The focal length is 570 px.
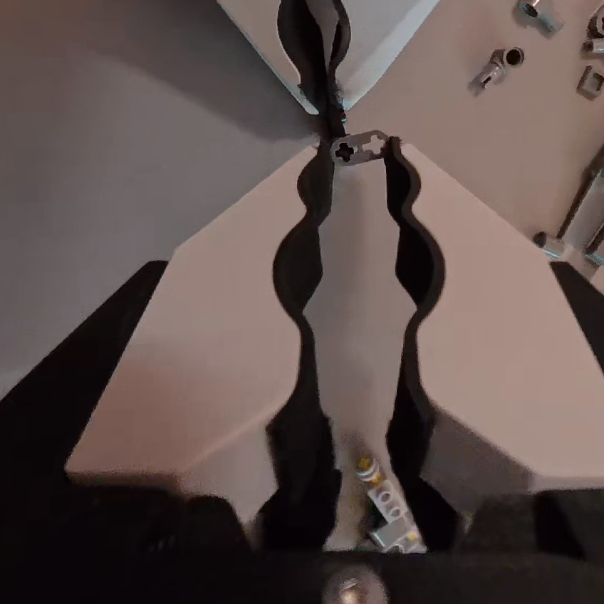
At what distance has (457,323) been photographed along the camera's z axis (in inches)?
3.24

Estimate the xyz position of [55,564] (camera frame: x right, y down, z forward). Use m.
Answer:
(-0.023, 0.024, 0.063)

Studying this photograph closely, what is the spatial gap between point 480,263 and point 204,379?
0.152ft

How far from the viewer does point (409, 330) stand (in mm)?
82

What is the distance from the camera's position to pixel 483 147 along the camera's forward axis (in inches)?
6.80

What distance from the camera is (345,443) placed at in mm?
200

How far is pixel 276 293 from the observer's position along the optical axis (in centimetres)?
8.9

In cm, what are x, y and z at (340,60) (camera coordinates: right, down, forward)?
(0.9, -5.6, 12.4)

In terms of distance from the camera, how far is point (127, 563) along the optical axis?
0.058m

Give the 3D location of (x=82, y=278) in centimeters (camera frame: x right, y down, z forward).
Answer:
(-6.0, -0.8, 16.8)

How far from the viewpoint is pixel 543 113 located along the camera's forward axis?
0.564ft

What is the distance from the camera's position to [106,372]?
8.0cm

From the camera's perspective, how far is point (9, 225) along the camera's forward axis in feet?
0.525
